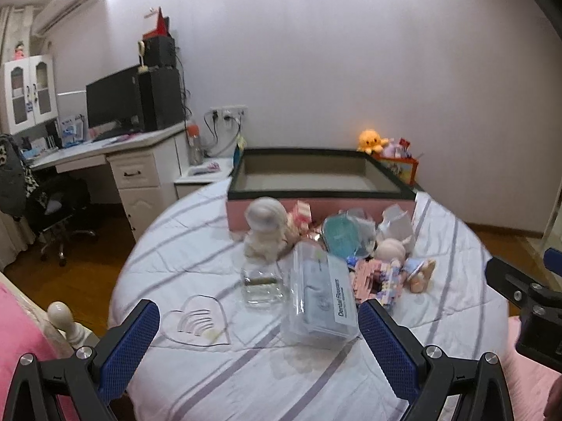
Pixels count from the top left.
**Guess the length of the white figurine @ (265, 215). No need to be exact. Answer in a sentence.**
That's around 75 millimeters.

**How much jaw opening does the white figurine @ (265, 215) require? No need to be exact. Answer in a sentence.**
It measures about 42 millimeters.

